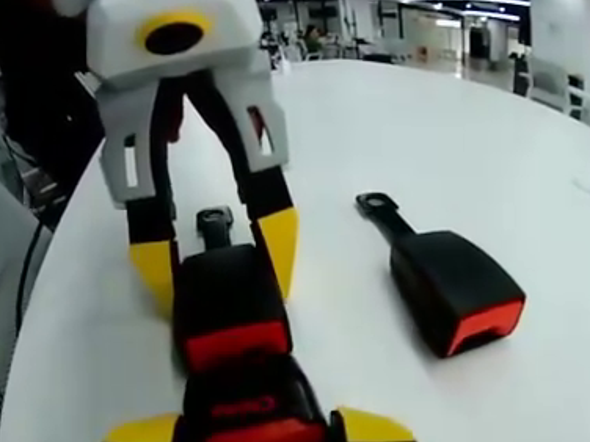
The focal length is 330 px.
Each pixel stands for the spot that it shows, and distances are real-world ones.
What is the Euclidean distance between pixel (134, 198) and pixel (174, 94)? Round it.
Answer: about 0.07 m
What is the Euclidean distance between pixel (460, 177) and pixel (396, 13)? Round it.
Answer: about 6.24 m
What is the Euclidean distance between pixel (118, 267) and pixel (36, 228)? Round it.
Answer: about 0.14 m
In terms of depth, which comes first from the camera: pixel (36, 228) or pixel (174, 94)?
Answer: pixel (174, 94)
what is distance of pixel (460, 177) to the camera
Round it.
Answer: about 0.31 m
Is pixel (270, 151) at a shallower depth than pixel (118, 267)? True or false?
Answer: true
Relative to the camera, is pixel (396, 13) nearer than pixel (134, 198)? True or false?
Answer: false
